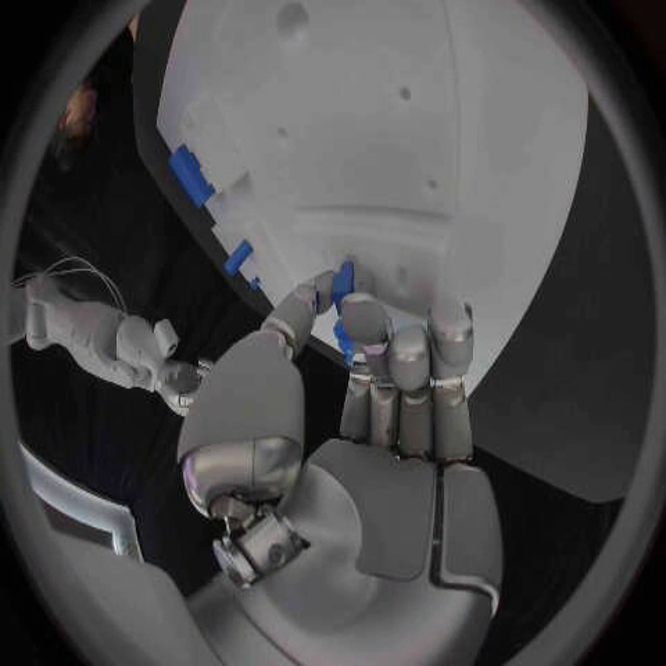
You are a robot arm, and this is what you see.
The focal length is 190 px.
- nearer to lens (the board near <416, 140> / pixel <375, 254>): the board near <416, 140>
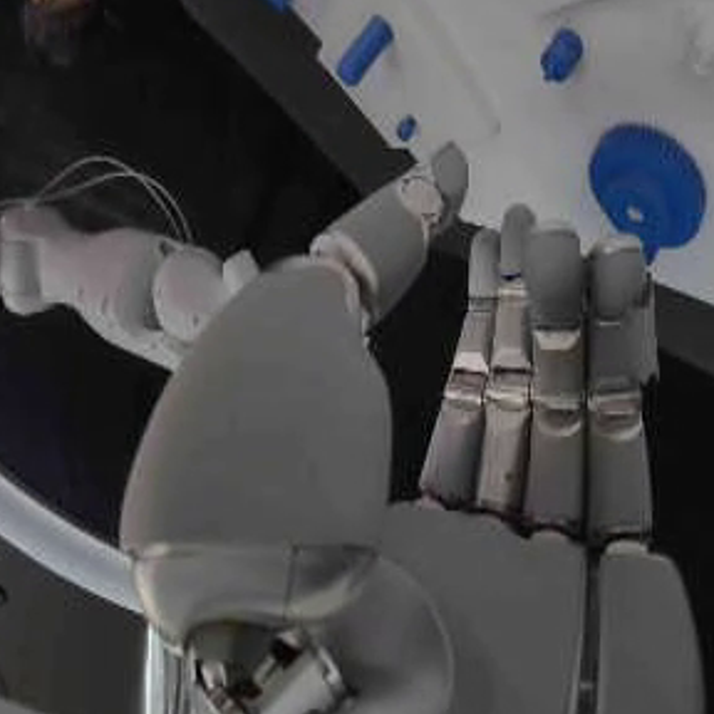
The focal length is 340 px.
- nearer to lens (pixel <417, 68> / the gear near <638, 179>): the gear near <638, 179>
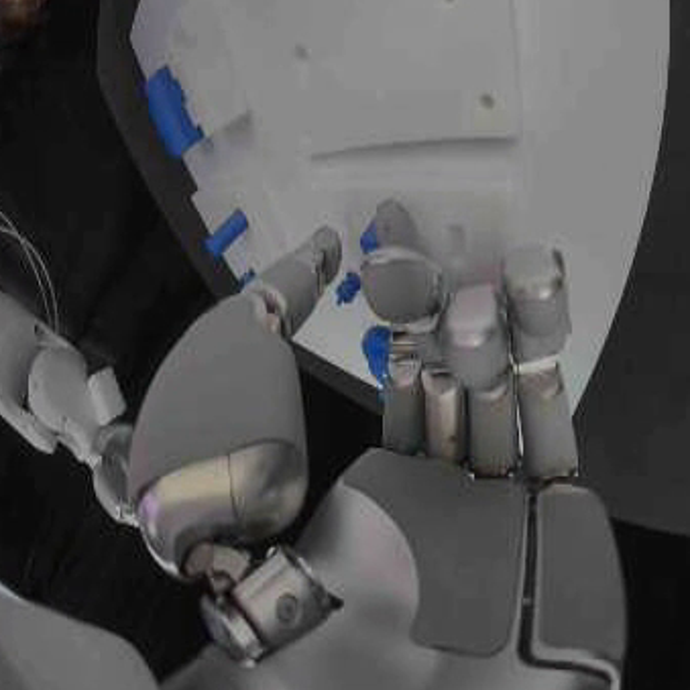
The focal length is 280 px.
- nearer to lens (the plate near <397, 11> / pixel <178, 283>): the plate near <397, 11>
